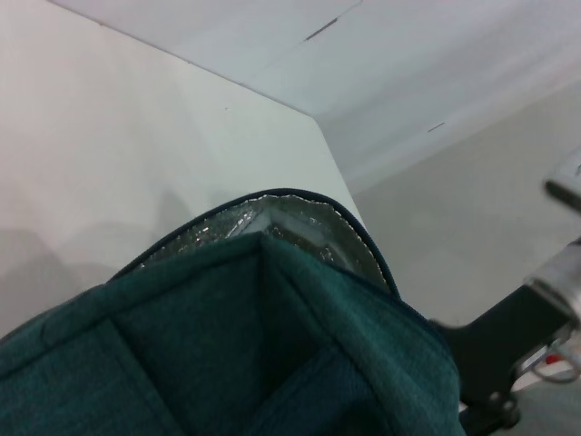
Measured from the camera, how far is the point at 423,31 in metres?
0.76

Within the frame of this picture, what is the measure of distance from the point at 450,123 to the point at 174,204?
1.00 meters

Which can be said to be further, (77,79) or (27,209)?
(77,79)

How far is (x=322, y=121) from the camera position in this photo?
0.96m

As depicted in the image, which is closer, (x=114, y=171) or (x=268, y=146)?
(x=114, y=171)

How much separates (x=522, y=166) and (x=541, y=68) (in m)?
0.41

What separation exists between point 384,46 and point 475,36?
7.29 inches

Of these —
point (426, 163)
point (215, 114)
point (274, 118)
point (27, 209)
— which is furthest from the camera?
point (426, 163)

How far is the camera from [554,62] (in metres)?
1.17

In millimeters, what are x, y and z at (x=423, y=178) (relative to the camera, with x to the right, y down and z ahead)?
(407, -123, 1626)

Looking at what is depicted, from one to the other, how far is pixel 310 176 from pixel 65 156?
1.474 ft

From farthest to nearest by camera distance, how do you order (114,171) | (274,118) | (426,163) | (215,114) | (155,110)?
1. (426,163)
2. (274,118)
3. (215,114)
4. (155,110)
5. (114,171)

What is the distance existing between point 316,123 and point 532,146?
2.746 feet

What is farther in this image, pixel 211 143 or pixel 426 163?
pixel 426 163

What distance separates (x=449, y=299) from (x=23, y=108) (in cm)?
147.1

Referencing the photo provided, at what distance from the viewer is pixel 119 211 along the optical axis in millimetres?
408

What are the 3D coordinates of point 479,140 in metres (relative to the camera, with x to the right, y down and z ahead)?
(0.546, -0.225, 1.558)

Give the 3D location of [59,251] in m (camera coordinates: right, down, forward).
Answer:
(-0.139, 0.019, 0.344)

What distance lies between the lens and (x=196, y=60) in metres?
0.61

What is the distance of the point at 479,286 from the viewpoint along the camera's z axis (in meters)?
1.61

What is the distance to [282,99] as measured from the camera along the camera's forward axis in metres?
0.80

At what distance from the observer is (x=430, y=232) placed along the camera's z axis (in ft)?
5.38

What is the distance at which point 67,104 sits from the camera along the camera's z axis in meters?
0.41
